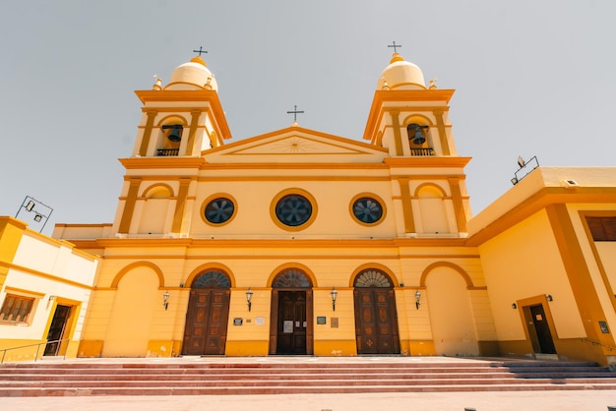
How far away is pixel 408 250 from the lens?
15805mm

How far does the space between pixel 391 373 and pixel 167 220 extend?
490 inches

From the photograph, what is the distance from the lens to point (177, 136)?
19031 mm

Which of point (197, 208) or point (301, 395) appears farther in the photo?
point (197, 208)

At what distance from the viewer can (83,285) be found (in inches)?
564

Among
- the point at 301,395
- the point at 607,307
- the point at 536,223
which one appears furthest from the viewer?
the point at 536,223

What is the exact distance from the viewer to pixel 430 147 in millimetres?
18734

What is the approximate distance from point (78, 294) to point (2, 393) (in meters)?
6.15

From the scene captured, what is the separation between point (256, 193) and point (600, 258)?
14.3m

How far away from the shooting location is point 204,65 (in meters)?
22.3

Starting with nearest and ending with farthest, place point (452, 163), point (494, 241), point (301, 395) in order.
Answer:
point (301, 395) → point (494, 241) → point (452, 163)

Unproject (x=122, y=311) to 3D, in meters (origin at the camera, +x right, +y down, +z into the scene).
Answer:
(-8.36, 4.77, 14.73)

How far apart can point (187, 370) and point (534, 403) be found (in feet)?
29.2

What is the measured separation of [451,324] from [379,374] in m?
6.65

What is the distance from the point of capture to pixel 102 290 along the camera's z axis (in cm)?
1502

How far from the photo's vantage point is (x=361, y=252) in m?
15.9

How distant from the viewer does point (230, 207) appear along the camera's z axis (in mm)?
17047

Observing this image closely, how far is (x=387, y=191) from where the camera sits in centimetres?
1747

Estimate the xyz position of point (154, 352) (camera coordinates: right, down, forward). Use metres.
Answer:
(-6.58, 6.28, 13.96)

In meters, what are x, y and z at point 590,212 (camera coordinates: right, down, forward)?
(10.08, 0.26, 11.65)

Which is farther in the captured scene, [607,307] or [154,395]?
[607,307]

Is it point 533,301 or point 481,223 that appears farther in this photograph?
point 481,223

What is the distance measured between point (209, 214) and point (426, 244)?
11.0 m
